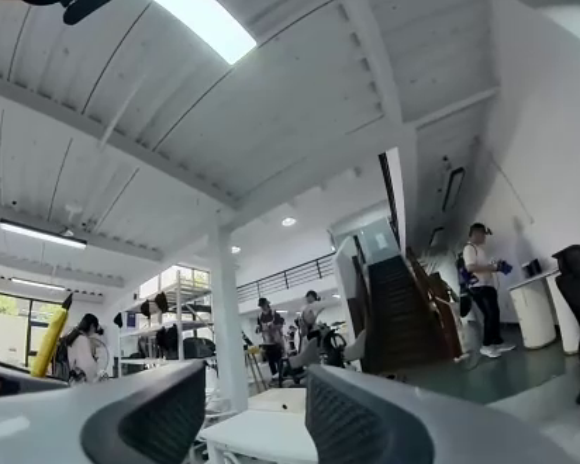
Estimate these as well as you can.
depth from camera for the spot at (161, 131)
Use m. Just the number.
1.568
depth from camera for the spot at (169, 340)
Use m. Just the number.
1.703
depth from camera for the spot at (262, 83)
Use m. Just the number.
1.492
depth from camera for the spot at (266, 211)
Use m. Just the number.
2.599
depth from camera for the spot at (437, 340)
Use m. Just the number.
2.950
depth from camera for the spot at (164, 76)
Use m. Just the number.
1.203
